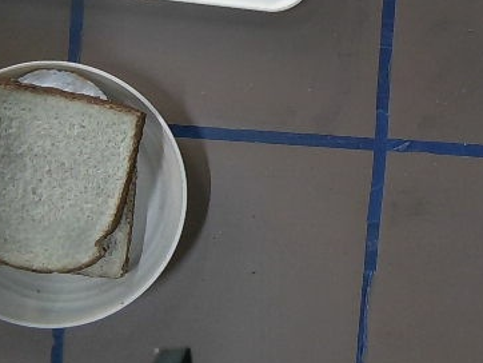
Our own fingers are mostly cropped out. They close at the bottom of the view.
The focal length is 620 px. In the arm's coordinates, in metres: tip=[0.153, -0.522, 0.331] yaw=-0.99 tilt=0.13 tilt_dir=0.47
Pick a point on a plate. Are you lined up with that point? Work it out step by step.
Plate: at (23, 298)
Going straight down, the gripper lands at: (344, 215)
Offset right in the picture ≈ -0.256 m
Offset up in the picture ≈ -0.060 m
Picture right, in the arm's axes = (cos(yaw), sin(yaw)) = (cos(-0.99), sin(-0.99)) = (0.549, -0.836)
Picture up, in the arm's axes = (-sin(yaw), cos(yaw)) = (0.836, 0.549)
Move = offset right · picture right + offset up · picture up = -0.256 · (0.549, -0.836) + (-0.060) · (0.836, 0.549) = (-0.191, 0.181) m
New position = tip + move = (0.153, -0.522) + (-0.191, 0.181) = (-0.038, -0.341) m
Distance to move = √((-0.191)² + 0.181²) = 0.263 m
Lined up (within 0.02 m)? 0.263 ≥ 0.02, so no
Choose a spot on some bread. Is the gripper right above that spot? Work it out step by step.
Bread: at (58, 148)
Going straight down, the gripper lands at: (344, 215)
Offset right in the picture ≈ -0.205 m
Offset up in the picture ≈ 0.058 m
Picture right, in the arm's axes = (cos(yaw), sin(yaw)) = (cos(-0.99), sin(-0.99)) = (0.549, -0.836)
Picture up, in the arm's axes = (-sin(yaw), cos(yaw)) = (0.836, 0.549)
Move = offset right · picture right + offset up · picture up = -0.205 · (0.549, -0.836) + 0.058 · (0.836, 0.549) = (-0.064, 0.203) m
New position = tip + move = (0.153, -0.522) + (-0.064, 0.203) = (0.089, -0.319) m
Distance to move = √((-0.064)² + 0.203²) = 0.213 m
Lined up (within 0.02 m)? 0.213 ≥ 0.02, so no
